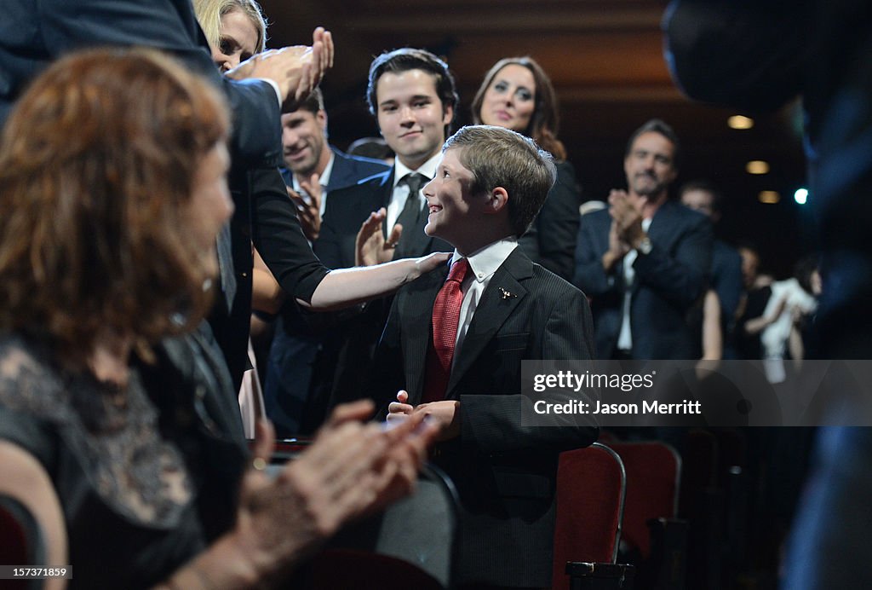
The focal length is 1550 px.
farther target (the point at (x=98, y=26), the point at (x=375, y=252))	the point at (x=375, y=252)
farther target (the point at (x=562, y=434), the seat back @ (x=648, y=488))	the seat back @ (x=648, y=488)
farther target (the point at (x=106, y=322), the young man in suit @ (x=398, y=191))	the young man in suit @ (x=398, y=191)
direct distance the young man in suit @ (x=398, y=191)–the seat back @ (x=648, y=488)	3.4 feet
